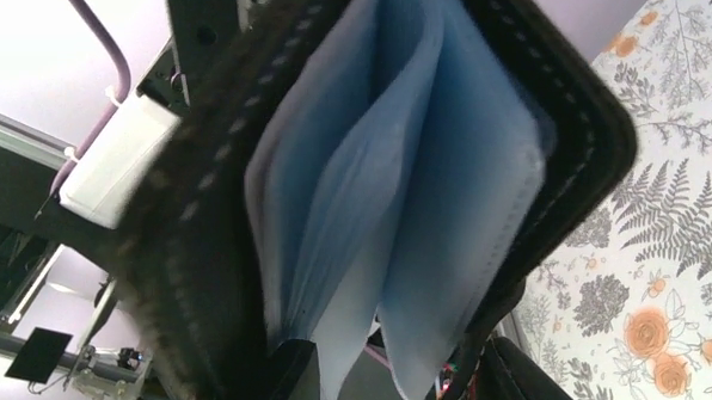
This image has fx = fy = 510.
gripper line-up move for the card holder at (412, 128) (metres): right by 0.00 and up by 0.05
